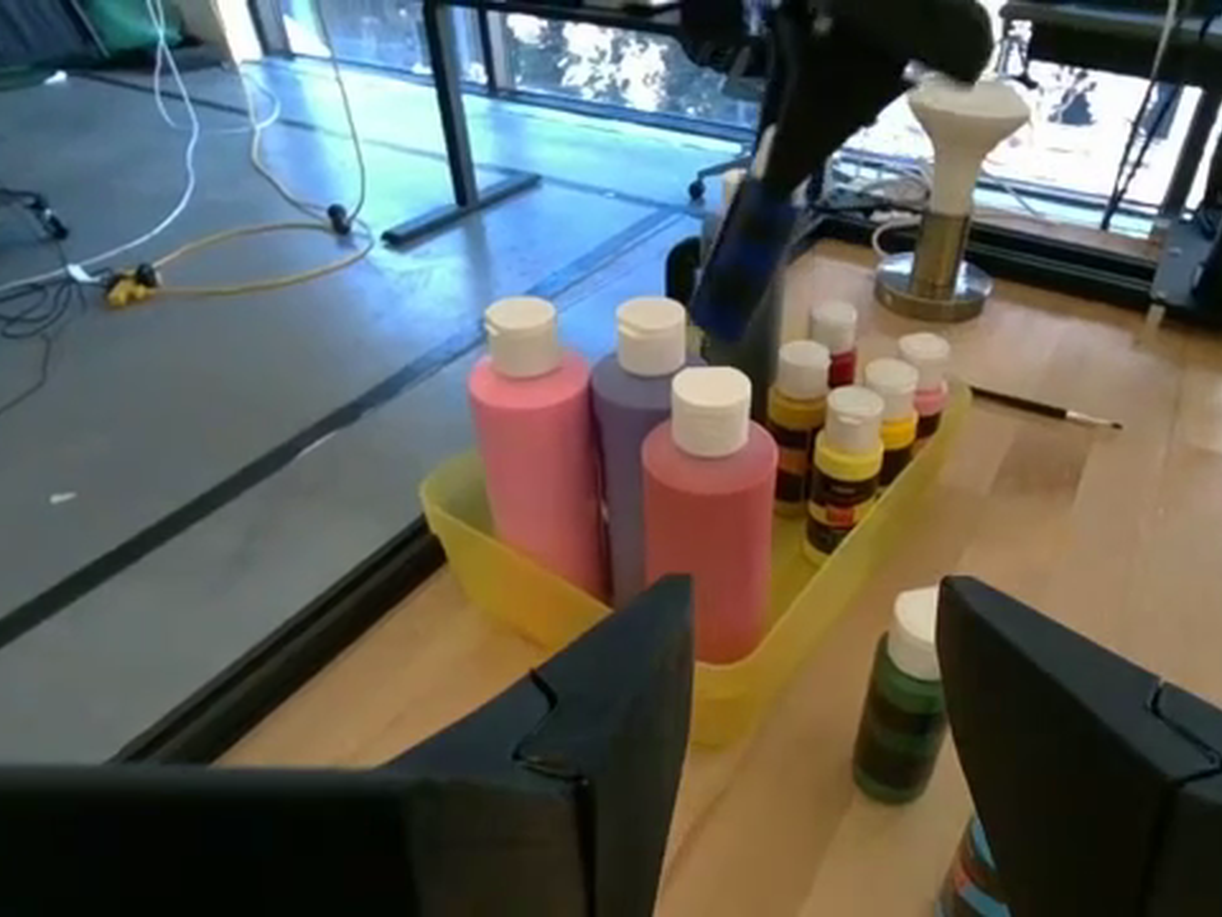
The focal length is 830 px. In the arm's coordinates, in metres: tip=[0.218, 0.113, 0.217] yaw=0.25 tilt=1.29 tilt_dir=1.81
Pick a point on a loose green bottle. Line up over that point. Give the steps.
Loose green bottle: pixel (897, 701)
Going straight down, the gripper lands: below the picture
Gap right in the picture ~ 0.057 m
Gap up in the picture ~ 0.118 m
Picture right, in the arm's axes = (cos(yaw), sin(yaw)) = (cos(0.25), sin(0.25)) = (0.969, 0.247)
Picture up, in the arm's axes = (-sin(yaw), cos(yaw)) = (-0.247, 0.969)
Move = gap right * picture right + gap up * picture up = 0.057 * (0.969, 0.247) + 0.118 * (-0.247, 0.969) = (0.026, 0.128) m
Target = tip + move = (0.218, 0.113) + (0.026, 0.128) = (0.244, 0.241) m
Length of the move = sqrt(0.026**2 + 0.128**2) = 0.131 m
Lined up to begin with (within 0.02 m)? 0.131 >= 0.02, so no
